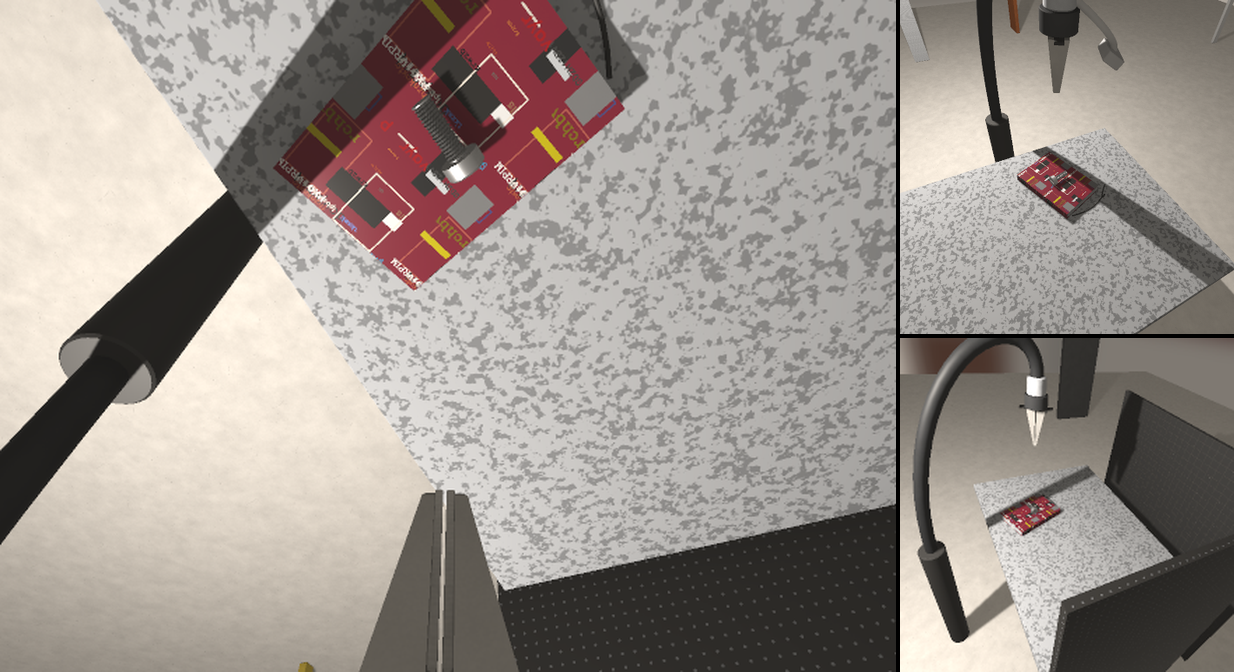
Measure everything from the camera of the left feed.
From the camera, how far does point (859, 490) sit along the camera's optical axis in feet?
2.063

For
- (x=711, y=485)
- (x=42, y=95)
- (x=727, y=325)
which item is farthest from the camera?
(x=42, y=95)

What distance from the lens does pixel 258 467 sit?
158.0 centimetres

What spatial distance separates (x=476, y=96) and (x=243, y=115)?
0.178 meters

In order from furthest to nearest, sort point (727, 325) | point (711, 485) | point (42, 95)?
point (42, 95) → point (711, 485) → point (727, 325)

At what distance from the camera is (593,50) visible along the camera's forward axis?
363mm

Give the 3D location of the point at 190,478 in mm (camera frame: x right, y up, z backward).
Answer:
(-791, -437, -1612)

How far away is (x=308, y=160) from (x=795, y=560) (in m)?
0.726

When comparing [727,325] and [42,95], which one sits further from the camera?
[42,95]

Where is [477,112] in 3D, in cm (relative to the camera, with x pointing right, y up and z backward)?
(2.2, 15.9, -36.6)

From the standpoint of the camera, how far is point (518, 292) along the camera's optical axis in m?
0.478

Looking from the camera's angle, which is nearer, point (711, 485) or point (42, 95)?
point (711, 485)

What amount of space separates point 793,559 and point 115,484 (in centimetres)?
178.2

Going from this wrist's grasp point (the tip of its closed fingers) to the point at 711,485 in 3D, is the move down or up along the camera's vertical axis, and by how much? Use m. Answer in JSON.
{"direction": "down", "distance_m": 0.142}

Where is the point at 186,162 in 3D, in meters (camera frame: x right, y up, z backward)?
(-0.524, 0.352, -1.051)

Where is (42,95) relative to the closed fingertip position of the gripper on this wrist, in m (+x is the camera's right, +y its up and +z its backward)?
(-0.759, 0.495, -0.865)

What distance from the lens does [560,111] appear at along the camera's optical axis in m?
0.364

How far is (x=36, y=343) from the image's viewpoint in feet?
4.343

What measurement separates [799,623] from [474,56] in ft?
2.278

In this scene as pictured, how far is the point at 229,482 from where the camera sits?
63.79 inches

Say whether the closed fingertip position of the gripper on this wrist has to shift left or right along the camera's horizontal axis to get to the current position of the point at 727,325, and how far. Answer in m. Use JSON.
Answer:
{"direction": "right", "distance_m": 0.271}

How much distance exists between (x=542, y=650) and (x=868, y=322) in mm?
549

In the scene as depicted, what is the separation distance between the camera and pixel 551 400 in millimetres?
552

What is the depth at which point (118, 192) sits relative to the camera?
1.092m

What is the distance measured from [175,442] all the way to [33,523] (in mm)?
711
